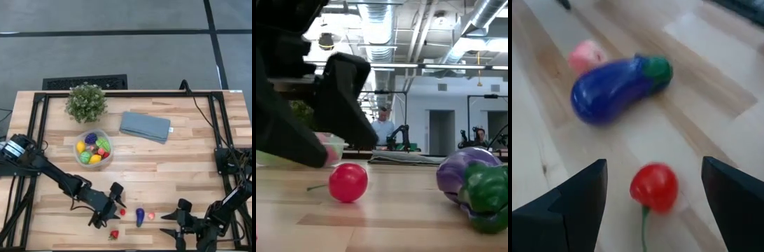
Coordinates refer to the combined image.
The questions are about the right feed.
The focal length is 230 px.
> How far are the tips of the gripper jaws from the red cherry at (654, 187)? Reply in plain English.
The straight-line distance between the gripper tips and the red cherry at (654, 187) is 0.014m.
